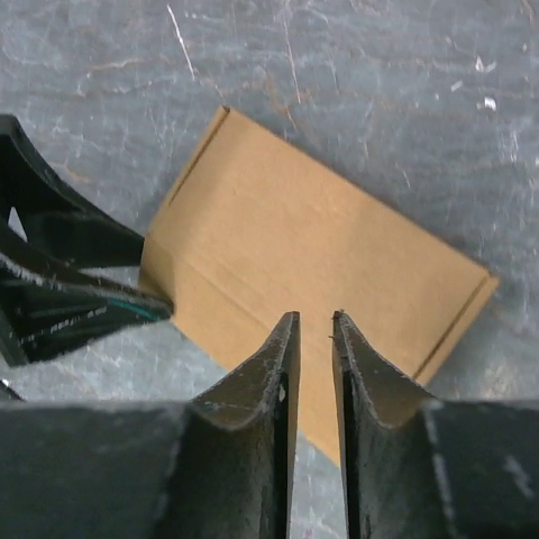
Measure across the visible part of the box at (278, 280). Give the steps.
True size ≈ 18.1 cm
Edges: (160, 205), (429, 377)
Apparent size = √((429 - 160)² + (377 - 205)²) = 319 px
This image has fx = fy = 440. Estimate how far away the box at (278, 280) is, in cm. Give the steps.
Depth = focal length × true size / apparent size = 440 × 18.1 / 319 = 25.0 cm
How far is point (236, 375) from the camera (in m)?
0.09
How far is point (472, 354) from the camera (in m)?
0.26
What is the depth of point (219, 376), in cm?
30.3
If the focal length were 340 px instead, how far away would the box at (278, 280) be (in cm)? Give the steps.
Depth = focal length × true size / apparent size = 340 × 18.1 / 319 = 19.3 cm
